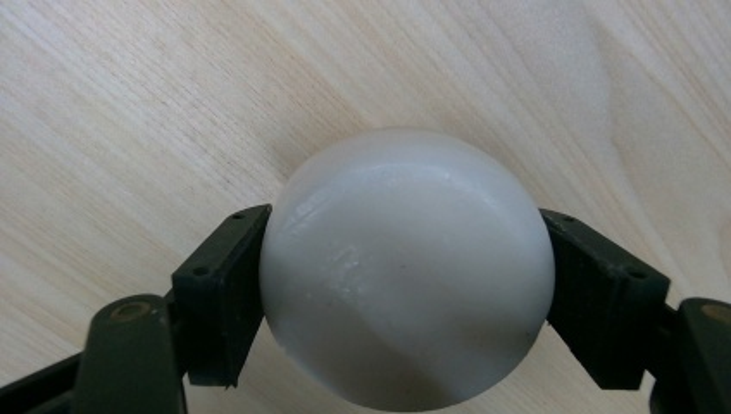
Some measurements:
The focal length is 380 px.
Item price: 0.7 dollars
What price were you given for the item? 0.7 dollars
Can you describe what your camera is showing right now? I'm looking down at a smooth, whitish rounded object positioned between the two black fingers of my gripper. Beneath it is a pale surface with a wood grain running diagonally.
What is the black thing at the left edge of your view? It's one of my gripper's fingers.
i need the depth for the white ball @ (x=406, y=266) 7.2 cm.
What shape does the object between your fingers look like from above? It looks round from above.
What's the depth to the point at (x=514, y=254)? 7.3 cm.
